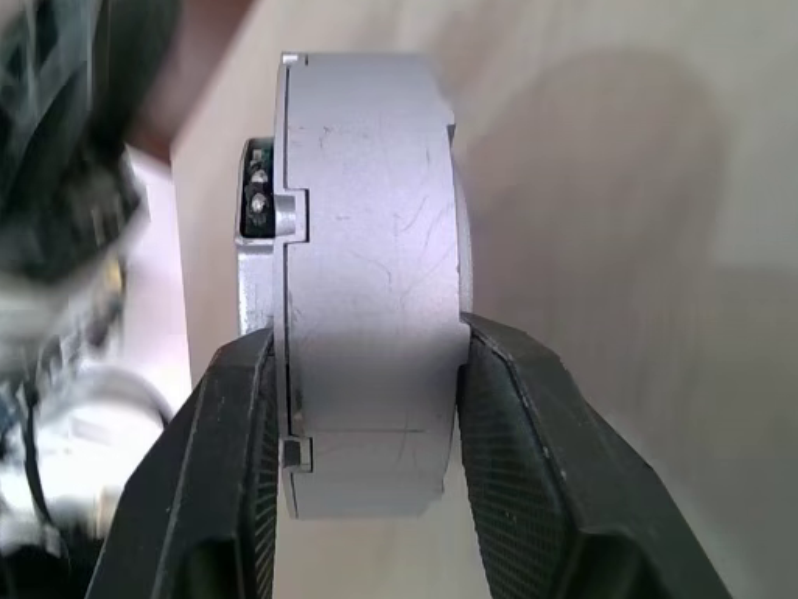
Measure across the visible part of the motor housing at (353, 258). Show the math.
Actual span ≈ 8.5 cm
Edges: (353, 53), (353, 517)
Span in the image = 517 - 53 = 464 px
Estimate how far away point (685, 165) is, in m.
0.12
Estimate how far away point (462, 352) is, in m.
0.09
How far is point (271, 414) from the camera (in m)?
0.08
